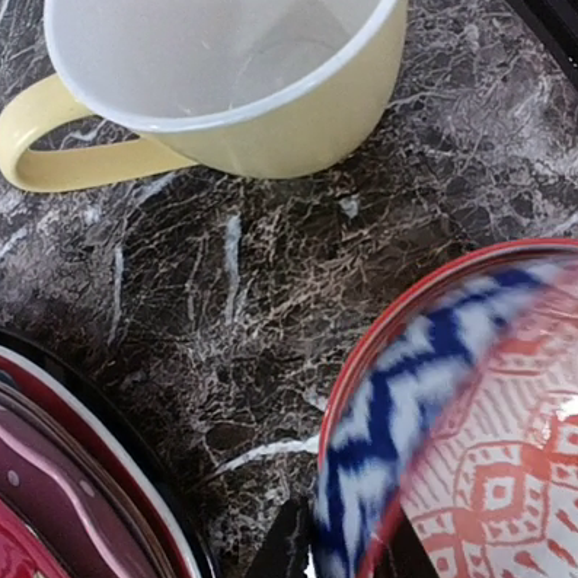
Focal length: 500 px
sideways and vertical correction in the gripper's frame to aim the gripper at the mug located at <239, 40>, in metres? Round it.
left by 0.04 metres / up by 0.09 metres
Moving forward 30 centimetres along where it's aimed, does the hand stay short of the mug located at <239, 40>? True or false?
false
